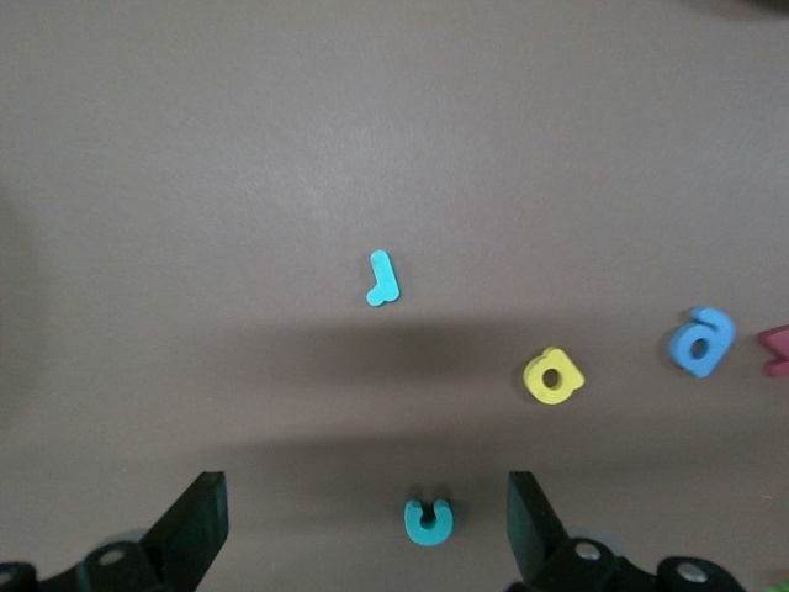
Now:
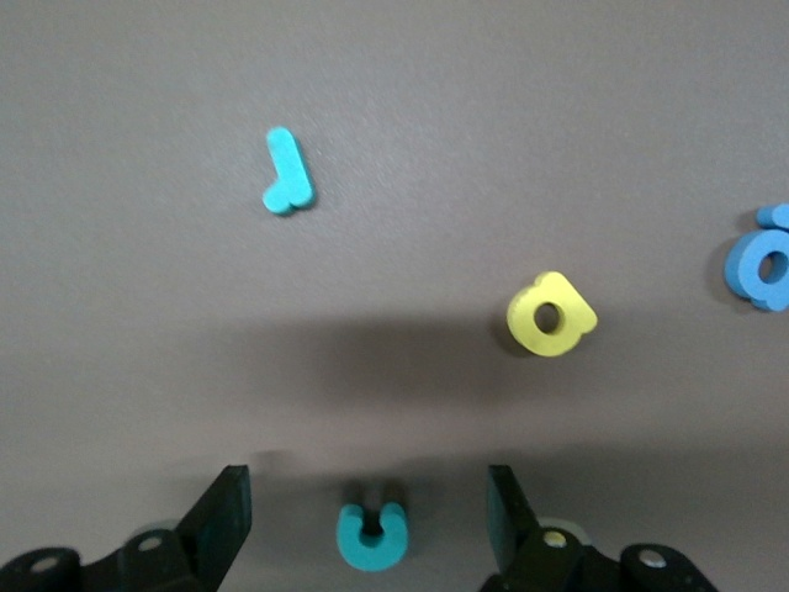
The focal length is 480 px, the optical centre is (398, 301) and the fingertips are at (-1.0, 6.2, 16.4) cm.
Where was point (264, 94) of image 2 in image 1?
[369, 227]
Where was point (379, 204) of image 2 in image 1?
[443, 300]
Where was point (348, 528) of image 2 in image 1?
[411, 515]
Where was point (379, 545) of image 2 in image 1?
[433, 528]
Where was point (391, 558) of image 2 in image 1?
[440, 537]
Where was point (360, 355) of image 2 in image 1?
[425, 399]
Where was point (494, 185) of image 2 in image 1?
[518, 289]
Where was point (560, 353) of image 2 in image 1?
[558, 402]
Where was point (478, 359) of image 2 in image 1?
[503, 403]
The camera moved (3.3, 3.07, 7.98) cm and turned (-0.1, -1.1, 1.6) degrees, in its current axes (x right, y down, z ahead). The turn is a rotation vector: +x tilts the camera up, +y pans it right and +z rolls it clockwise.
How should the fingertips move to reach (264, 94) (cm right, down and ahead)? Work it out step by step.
Match in image 1: (369, 227)
Lens distortion: small
Without the rotation = (369, 227) rotated by (0.1, 1.1, -1.6) degrees = (376, 227)
Disparity in y = 227 - 94 = 133 px
Pixels from centre = 227 - 301 = -74 px
Depth = (focal length · move down - pixels from centre · move ahead) / disparity = (480 · 3.07 - (-74) · 7.98) / 133 = (1473.6 - (-590.52)) / 133 = 2064.12 / 133 = 15.5 cm
Right of the camera = (x - centre x) · depth / focal length = (264 - 398) · 15.5 / 480 = -4.3 cm
Down from the camera = (y - centre y) · depth / focal length = (94 - 301) · 15.5 / 480 = -6.7 cm
From the fingertips = (right, down, depth) - fingertips = (-4.3, -6.7, 15.5) - (-1.0, 6.2, 16.4) = (-3.3, -12.9, -0.9) cm
Between the fingers? no
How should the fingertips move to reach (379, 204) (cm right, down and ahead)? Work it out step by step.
Match in image 1: (443, 300)
Lens distortion: small
Without the rotation = (443, 300) rotated by (0.1, 1.1, -1.6) degrees = (452, 298)
Disparity in y = 298 - 204 = 94 px
Pixels from centre = 298 - 301 = -3 px
Depth = (focal length · move down - pixels from centre · move ahead) / disparity = (480 · 3.07 - (-3) · 7.98) / 94 = (1473.6 - (-23.94)) / 94 = 1497.54 / 94 = 15.9 cm
Right of the camera = (x - centre x) · depth / focal length = (379 - 398) · 15.9 / 480 = -0.6 cm
Down from the camera = (y - centre y) · depth / focal length = (204 - 301) · 15.9 / 480 = -3.2 cm
From the fingertips = (right, down, depth) - fingertips = (-0.6, -3.2, 15.9) - (-1.0, 6.2, 16.4) = (0.4, -9.4, -0.5) cm
Between the fingers? no
